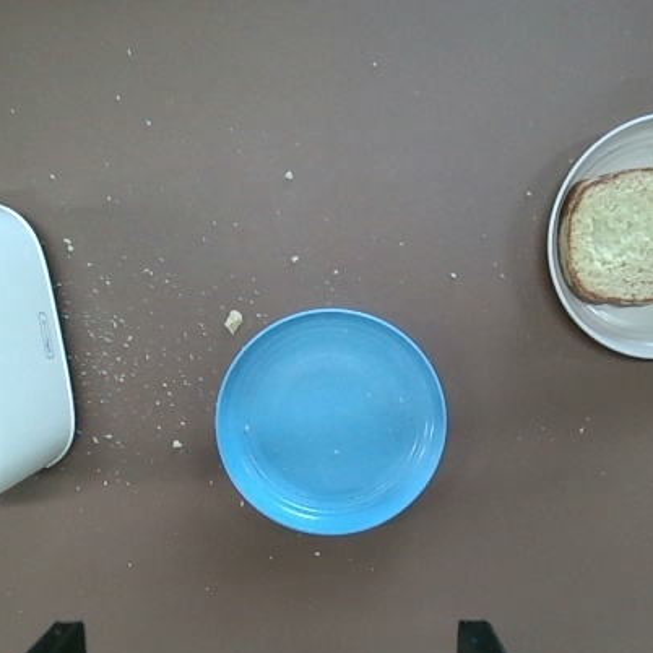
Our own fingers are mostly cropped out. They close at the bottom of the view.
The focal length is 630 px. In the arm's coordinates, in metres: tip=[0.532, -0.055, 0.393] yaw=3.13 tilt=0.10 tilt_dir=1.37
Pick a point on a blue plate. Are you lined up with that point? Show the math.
Blue plate: at (332, 405)
Spot straight below the gripper: (311, 382)
Offset right in the image ≈ 0.017 m
Offset up in the image ≈ -0.021 m
Image right, in the arm's axes = (cos(yaw), sin(yaw)) = (cos(3.13), sin(3.13)) = (-1.000, 0.012)
Image up, in the arm's axes = (-sin(yaw), cos(yaw)) = (-0.012, -1.000)
Move = offset right · image right + offset up · image up = 0.017 · (-1.000, 0.012) + (-0.021) · (-0.012, -1.000) = (-0.017, 0.021) m
Target = tip + move = (0.532, -0.055) + (-0.017, 0.021) = (0.515, -0.034) m
Distance to move = √((-0.017)² + 0.021²) = 0.027 m
Lined up (within 0.02 m)? 0.027 ≥ 0.02, so no
